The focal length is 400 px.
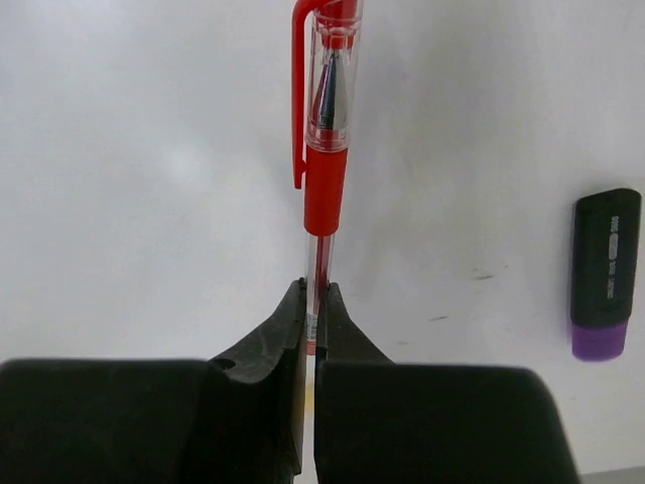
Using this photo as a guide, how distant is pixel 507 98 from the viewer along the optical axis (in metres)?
0.139

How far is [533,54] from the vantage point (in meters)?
0.130

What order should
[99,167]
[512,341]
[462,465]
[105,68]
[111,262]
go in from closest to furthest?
1. [462,465]
2. [105,68]
3. [99,167]
4. [111,262]
5. [512,341]

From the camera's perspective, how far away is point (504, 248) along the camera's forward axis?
18.4cm

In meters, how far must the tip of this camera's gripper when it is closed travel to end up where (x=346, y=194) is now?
0.043

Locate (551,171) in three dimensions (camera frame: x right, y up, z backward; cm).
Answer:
(8.9, 2.7, -15.8)

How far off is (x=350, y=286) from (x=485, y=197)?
0.078 m

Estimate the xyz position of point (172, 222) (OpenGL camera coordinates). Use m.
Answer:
(-0.071, 0.008, -0.178)

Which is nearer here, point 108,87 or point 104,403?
point 104,403

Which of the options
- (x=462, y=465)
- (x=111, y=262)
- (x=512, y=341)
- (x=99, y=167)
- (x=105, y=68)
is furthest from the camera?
(x=512, y=341)

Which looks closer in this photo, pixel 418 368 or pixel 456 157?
pixel 418 368

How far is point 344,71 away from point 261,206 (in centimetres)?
9.6

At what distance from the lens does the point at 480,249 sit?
185 mm

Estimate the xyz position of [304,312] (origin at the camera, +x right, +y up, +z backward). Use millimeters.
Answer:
(-7, -20, -110)

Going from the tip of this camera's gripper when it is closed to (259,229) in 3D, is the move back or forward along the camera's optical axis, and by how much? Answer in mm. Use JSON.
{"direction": "forward", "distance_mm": 30}

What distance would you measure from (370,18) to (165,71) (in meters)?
0.071

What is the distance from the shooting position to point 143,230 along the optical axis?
0.181m

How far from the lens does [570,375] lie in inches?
10.00

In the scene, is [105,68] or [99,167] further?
[99,167]

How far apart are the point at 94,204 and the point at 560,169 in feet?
0.646

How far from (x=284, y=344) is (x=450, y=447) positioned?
0.061 m

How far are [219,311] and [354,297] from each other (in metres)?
0.075

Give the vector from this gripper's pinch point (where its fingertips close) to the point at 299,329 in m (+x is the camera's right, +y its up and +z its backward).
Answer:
(-0.002, -0.003, 0.052)

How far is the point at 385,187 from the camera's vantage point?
0.164 meters

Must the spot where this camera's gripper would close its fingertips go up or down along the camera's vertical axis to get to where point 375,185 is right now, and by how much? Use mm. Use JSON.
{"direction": "up", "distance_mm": 41}

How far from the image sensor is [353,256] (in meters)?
0.189

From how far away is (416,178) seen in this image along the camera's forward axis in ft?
0.529
